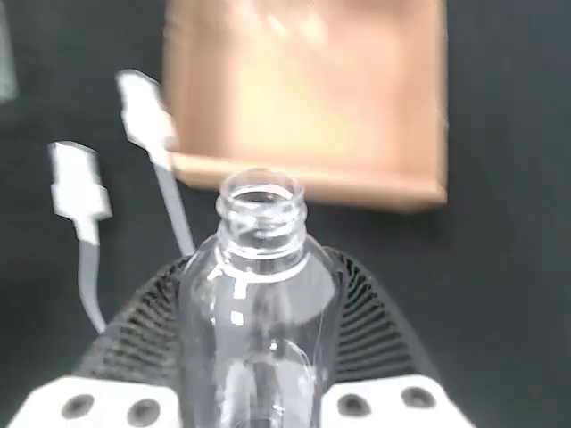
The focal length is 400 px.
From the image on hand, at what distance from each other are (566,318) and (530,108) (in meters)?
0.158

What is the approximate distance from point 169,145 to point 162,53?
0.062 meters

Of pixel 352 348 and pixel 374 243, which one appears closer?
pixel 352 348

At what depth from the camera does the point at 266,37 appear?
287 millimetres

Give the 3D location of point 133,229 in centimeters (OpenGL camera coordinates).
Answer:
(-9.2, -1.3, -25.3)

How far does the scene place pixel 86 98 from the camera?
259 millimetres

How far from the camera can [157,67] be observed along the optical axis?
0.874 ft

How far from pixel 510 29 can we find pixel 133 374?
360 mm

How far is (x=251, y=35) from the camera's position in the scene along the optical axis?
28.5cm

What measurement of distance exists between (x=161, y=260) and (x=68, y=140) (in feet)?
0.314

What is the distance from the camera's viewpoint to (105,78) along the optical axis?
261 millimetres

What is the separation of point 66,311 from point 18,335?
0.102 feet

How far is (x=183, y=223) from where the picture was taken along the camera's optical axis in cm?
25.7

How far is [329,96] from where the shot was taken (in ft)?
0.944

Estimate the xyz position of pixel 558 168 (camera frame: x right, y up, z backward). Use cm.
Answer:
(20.9, 3.0, -30.6)

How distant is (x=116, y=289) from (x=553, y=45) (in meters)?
0.371

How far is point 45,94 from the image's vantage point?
0.256 m

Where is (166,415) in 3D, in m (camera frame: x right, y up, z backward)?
(-0.020, -0.037, -0.073)

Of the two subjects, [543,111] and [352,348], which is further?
[543,111]

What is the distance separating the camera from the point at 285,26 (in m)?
0.289
